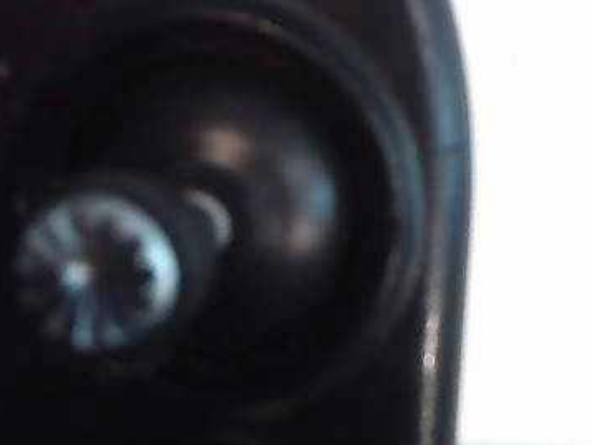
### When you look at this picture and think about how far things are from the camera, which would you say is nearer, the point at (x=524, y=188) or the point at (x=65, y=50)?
The point at (x=65, y=50).

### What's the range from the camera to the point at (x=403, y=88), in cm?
6.1 cm.

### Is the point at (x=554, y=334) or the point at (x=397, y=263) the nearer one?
The point at (x=397, y=263).

